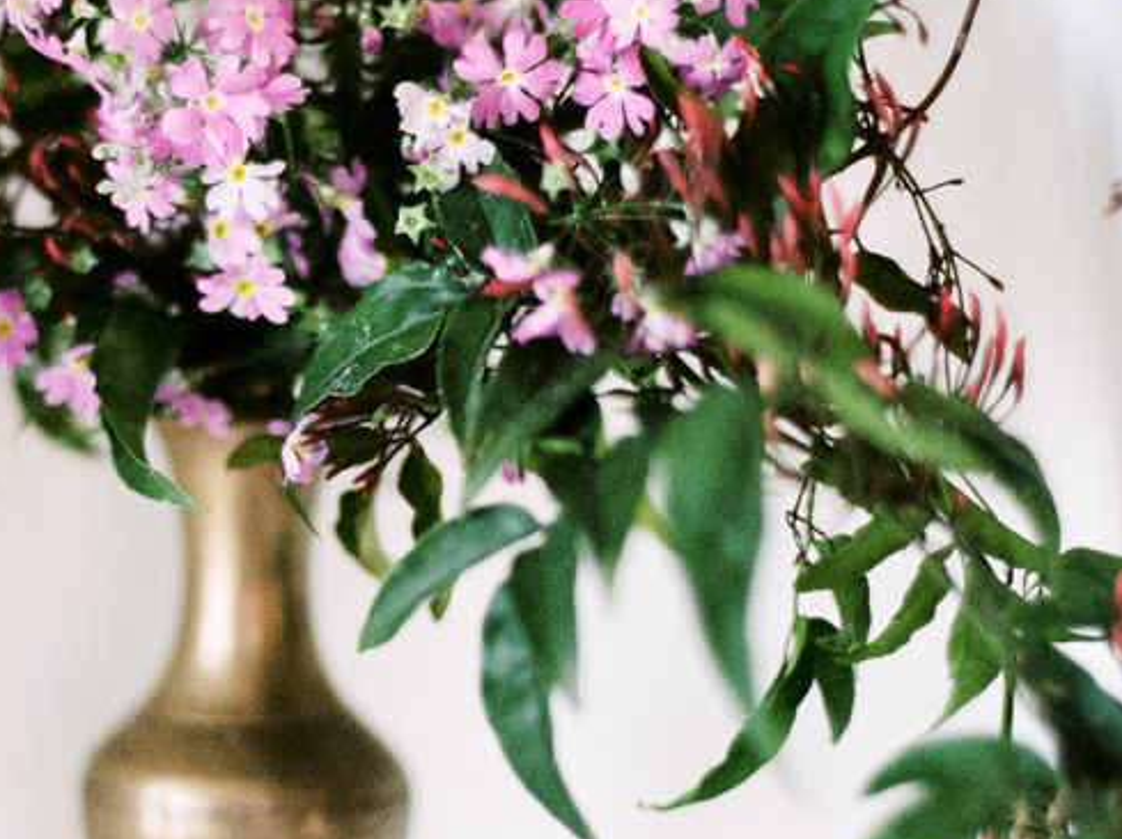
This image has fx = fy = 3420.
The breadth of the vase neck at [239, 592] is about 3 centimeters.
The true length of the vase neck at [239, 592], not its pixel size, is 7 centimeters.
